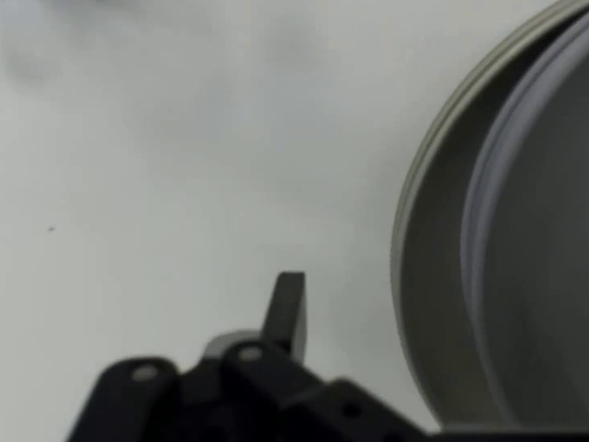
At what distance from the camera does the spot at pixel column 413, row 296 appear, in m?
Roughly 0.224 metres.
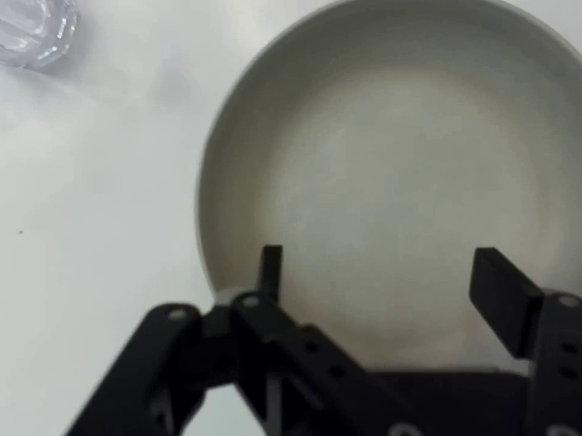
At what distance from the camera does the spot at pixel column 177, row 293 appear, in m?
Roughly 0.303 metres.
